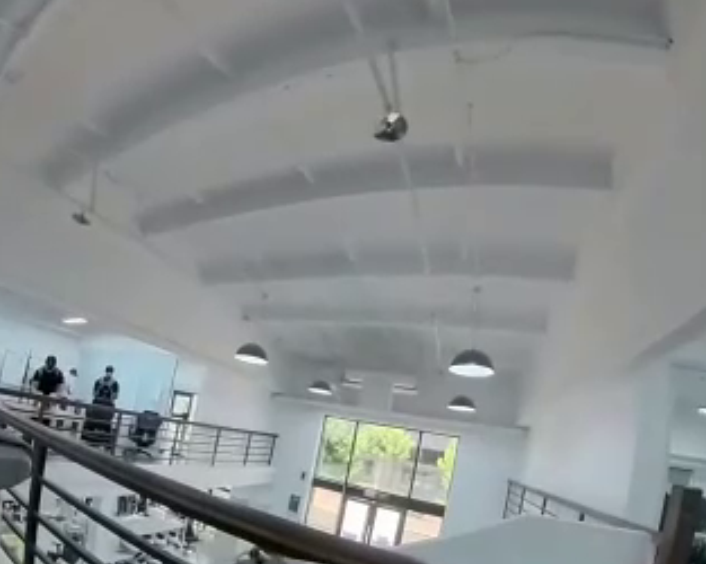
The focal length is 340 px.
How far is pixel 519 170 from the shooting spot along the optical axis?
9.809ft

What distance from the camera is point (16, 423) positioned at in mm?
1031

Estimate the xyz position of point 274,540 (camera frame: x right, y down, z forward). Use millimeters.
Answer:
(-149, 547, 576)

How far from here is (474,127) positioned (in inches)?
107.13

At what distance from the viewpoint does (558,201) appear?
3.222 meters

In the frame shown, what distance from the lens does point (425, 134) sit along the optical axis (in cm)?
287.0

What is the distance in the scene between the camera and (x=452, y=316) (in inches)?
210.37

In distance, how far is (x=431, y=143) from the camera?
295.2 cm

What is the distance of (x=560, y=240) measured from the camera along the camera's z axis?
3.720 m

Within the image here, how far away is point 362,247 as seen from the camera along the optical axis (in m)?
4.548
